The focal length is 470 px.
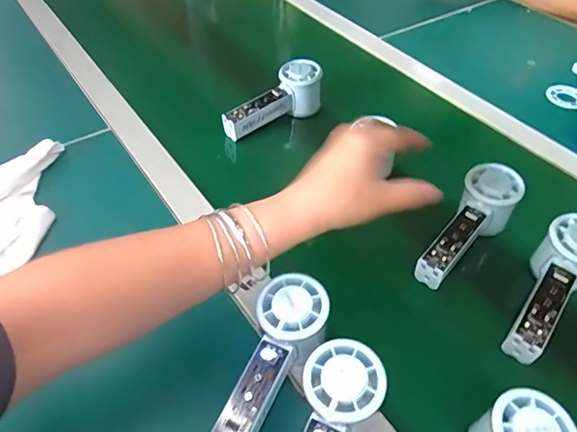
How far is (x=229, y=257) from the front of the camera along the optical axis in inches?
13.68

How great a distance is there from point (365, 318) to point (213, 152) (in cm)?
148.6

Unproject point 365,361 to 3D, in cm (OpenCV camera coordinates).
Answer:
(5.5, 10.4, 33.4)

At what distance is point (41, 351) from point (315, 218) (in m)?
0.206

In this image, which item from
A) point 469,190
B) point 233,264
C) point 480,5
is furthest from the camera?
point 480,5

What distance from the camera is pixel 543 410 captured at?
1.061 feet

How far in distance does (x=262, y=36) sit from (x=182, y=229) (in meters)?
1.344

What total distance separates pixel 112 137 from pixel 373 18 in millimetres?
733

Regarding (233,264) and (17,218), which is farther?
(17,218)

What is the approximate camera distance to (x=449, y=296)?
569 millimetres

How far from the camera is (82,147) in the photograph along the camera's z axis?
1.965ft

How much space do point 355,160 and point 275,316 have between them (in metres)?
0.138

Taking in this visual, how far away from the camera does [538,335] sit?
39.5 centimetres

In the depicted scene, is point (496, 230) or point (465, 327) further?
point (465, 327)

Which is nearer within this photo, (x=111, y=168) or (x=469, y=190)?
(x=469, y=190)

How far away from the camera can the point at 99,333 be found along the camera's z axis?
12.74 inches

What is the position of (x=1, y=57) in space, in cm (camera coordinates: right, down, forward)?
(-59.6, -32.9, 97.2)

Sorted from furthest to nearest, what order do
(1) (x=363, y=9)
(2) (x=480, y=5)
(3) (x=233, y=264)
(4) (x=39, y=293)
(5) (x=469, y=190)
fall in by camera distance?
(1) (x=363, y=9)
(2) (x=480, y=5)
(5) (x=469, y=190)
(3) (x=233, y=264)
(4) (x=39, y=293)

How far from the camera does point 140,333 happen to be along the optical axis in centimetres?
34.7

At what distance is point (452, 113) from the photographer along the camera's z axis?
122.8 centimetres

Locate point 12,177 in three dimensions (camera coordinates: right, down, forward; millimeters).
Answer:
(-308, -43, 524)

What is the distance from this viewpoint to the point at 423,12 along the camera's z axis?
1055mm

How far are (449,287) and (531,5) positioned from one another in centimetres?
68.0
